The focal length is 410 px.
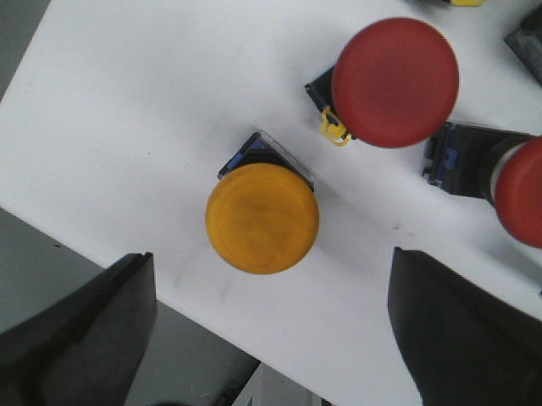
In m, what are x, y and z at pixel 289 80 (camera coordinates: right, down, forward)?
(0.008, -0.050, 0.199)

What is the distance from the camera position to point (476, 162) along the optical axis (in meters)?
0.166

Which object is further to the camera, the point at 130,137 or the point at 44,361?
the point at 130,137

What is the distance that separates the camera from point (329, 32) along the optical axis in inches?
7.61

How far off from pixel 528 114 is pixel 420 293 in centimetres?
14.2

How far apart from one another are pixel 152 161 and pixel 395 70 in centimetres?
13.1

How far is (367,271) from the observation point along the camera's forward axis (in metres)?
0.220

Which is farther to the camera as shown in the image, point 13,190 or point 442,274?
point 13,190

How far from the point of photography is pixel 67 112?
20.4 centimetres

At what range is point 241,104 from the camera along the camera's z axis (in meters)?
0.202

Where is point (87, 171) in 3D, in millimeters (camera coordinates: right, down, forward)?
(-93, -7, 211)

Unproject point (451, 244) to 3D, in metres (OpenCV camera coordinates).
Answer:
(0.093, 0.031, 0.216)

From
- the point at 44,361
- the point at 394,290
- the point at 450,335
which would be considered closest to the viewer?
the point at 44,361

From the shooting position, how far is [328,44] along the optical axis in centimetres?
19.4

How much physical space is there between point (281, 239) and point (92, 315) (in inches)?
2.74

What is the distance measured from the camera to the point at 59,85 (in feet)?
0.660

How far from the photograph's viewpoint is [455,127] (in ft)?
0.584

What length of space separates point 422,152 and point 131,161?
14.4 cm

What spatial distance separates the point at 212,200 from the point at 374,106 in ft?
0.196

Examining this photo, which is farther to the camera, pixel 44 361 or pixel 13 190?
pixel 13 190

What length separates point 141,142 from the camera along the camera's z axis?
0.207m

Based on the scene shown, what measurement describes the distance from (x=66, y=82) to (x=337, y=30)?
0.430ft

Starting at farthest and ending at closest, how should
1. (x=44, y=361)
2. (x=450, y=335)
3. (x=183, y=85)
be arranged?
(x=183, y=85) → (x=450, y=335) → (x=44, y=361)
